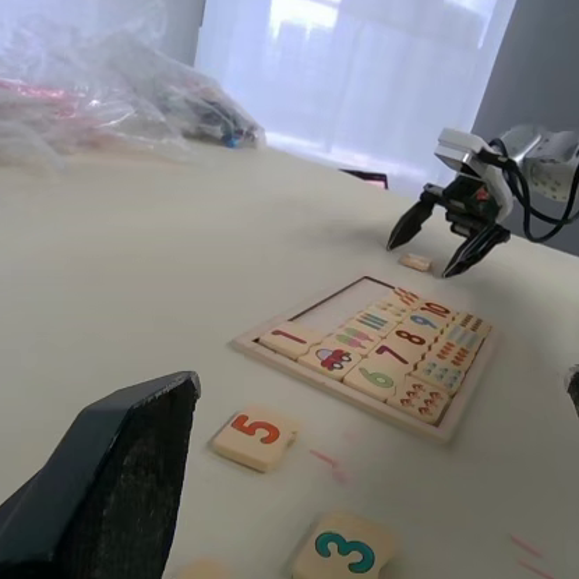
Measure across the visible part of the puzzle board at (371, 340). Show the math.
Physical size ≈ 12.5 cm
Opposite edges: (300, 307), (474, 388)
Apparent size = √((474 - 300)² + (388 - 307)²) = 192 px
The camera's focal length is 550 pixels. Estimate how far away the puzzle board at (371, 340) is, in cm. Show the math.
Distance = focal length · physical size / apparent size = 550 · 12.5 / 192 = 35.8 cm
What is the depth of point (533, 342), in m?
0.434
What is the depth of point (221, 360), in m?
0.286
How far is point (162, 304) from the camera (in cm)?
32.5
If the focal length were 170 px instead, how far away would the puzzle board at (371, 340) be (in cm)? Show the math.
Distance = focal length · physical size / apparent size = 170 · 12.5 / 192 = 11.1 cm
